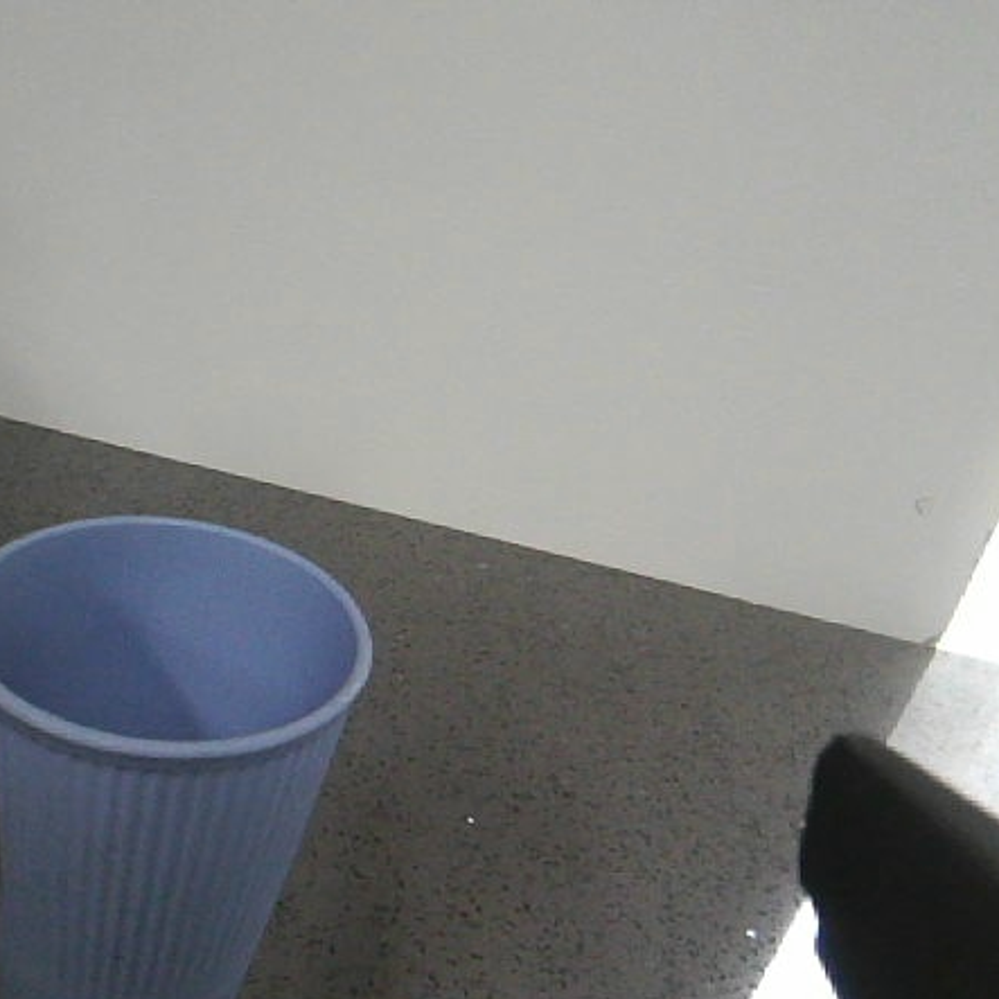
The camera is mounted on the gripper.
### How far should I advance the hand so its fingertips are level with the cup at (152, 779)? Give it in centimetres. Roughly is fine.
~7 centimetres.

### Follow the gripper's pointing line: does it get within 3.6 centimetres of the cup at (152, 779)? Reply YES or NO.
NO.

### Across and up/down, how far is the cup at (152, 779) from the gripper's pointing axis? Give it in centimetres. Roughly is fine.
Left 5 centimetres; down 4 centimetres.

